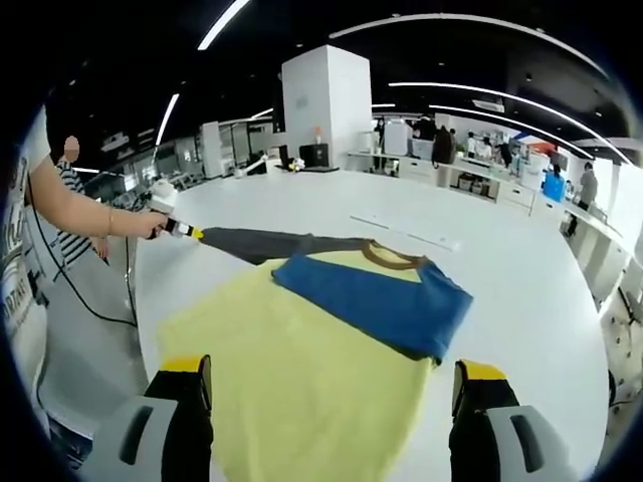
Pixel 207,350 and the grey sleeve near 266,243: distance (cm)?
Approximately 28 cm.
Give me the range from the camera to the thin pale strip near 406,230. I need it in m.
Approximately 0.50 m.
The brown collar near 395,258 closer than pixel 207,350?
Nope.
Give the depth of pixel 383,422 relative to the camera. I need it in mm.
Approximately 155 mm.
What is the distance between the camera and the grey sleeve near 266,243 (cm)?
Approximately 46 cm.
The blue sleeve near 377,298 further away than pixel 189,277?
Nope.
